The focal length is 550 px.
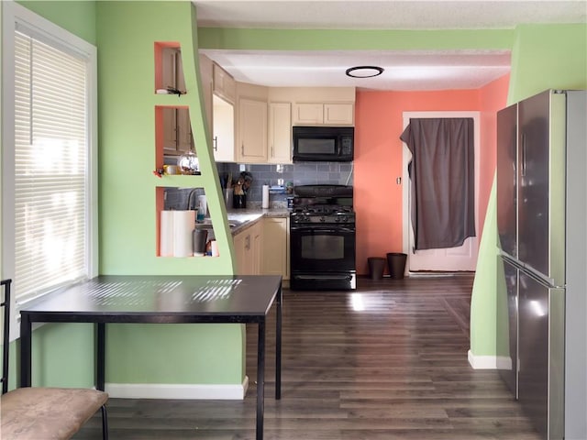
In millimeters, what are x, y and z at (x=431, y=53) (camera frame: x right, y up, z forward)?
(886, 1069, 3514)

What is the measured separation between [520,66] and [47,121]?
2645 mm

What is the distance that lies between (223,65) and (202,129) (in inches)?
92.1

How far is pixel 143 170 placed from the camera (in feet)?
9.78

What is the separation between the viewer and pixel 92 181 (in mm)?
2908

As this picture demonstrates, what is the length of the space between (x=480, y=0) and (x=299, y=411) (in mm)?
2368

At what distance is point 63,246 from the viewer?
2666mm

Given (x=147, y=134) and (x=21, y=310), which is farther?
(x=147, y=134)

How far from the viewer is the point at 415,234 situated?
21.9ft

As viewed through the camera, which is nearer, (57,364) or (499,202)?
(57,364)

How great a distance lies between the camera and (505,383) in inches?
124

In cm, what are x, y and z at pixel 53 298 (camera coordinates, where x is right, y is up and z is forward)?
(-106, -35, 241)

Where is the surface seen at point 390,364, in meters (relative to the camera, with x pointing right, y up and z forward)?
(0.64, -0.96, 3.62)

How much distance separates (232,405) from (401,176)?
173 inches

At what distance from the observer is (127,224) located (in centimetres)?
300

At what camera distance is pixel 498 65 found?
4695 millimetres

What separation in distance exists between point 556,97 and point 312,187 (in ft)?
14.5

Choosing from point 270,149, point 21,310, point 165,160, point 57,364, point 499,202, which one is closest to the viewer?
point 21,310

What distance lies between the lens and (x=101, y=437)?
2.61 meters

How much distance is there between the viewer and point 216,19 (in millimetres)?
3203

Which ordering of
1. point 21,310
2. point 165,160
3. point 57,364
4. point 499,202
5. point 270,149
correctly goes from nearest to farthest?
1. point 21,310
2. point 57,364
3. point 499,202
4. point 165,160
5. point 270,149

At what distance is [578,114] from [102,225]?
240cm

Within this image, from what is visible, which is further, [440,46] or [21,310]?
[440,46]
